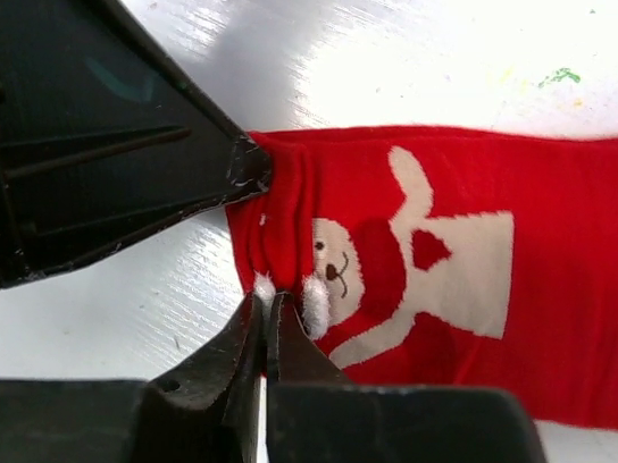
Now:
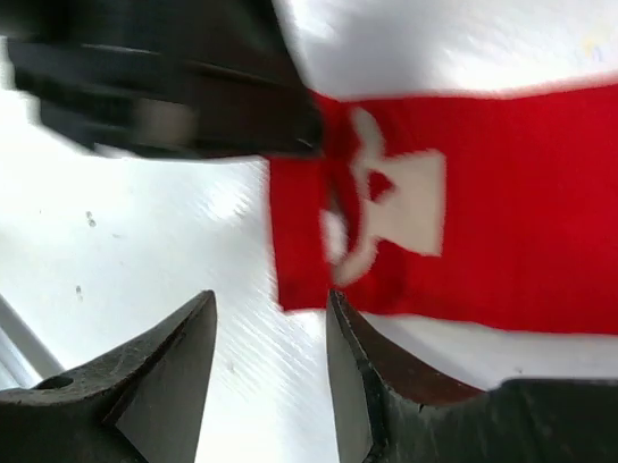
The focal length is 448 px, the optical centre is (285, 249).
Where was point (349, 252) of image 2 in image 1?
moved
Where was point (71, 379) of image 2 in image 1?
on the gripper
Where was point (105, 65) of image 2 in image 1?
moved
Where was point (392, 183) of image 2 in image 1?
moved
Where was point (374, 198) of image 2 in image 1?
moved
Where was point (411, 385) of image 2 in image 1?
on the gripper
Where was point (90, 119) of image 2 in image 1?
moved
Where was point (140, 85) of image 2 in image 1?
moved
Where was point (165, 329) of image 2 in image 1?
on the gripper
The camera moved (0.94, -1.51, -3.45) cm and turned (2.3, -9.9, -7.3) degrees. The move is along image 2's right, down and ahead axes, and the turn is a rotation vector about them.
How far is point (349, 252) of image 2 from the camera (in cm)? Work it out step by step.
In image 1: it moved, so can't triangulate
Depth by eye: about 17.1 cm
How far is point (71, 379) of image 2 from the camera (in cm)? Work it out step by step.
In image 1: it moves with the camera, so can't triangulate
Depth by eye: about 7.7 cm
